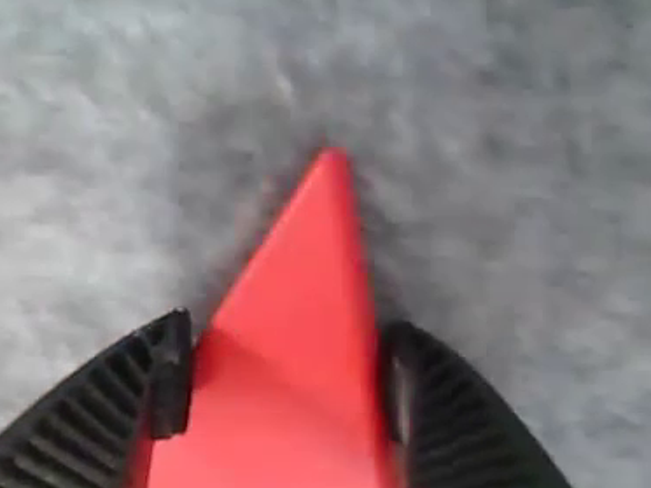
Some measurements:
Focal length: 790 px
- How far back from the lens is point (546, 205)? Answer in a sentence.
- I'd estimate 114 mm.
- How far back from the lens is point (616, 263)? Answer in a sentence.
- I'd estimate 117 mm.
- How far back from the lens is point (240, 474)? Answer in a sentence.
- I'd estimate 124 mm.
